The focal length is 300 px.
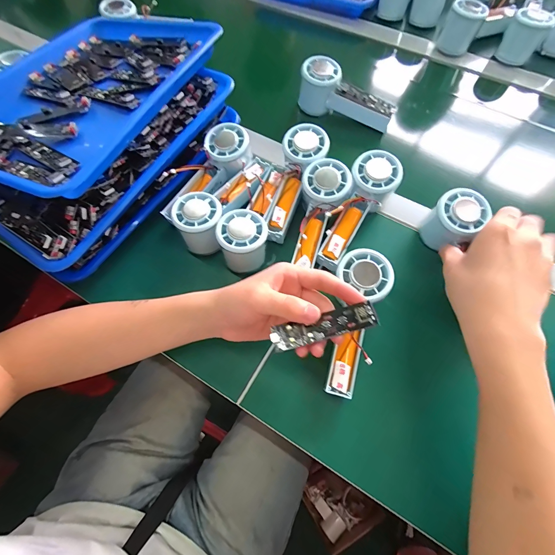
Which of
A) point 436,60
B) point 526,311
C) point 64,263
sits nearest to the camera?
point 526,311

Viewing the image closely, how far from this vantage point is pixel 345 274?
12.46 inches

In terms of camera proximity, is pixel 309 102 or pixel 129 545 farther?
pixel 309 102

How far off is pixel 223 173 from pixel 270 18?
45.83 inches

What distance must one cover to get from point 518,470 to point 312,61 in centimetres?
52.3

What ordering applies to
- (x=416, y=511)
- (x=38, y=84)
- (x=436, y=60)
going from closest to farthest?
(x=416, y=511)
(x=38, y=84)
(x=436, y=60)

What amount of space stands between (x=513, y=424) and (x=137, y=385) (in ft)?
1.64

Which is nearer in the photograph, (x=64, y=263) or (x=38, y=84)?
(x=64, y=263)

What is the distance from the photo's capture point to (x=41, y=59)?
0.42 metres

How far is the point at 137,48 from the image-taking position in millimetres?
442

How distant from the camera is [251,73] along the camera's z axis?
1.36 m

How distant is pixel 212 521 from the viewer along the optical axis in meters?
0.41

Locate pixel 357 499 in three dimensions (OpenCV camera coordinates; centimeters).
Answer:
(23.3, 64.4, 86.3)

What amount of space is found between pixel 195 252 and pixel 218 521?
372mm

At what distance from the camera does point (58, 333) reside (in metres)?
0.30

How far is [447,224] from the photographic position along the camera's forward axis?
0.33 metres

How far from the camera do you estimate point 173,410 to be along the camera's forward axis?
48.0 cm

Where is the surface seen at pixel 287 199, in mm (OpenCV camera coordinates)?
(12, -100, 383)

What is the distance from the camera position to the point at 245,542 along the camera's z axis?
0.40 metres

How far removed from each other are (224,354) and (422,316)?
24.3 centimetres

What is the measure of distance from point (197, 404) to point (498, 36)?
0.81 metres

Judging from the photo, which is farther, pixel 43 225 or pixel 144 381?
pixel 144 381

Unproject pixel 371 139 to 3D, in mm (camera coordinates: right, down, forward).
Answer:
(150, -219, 474)
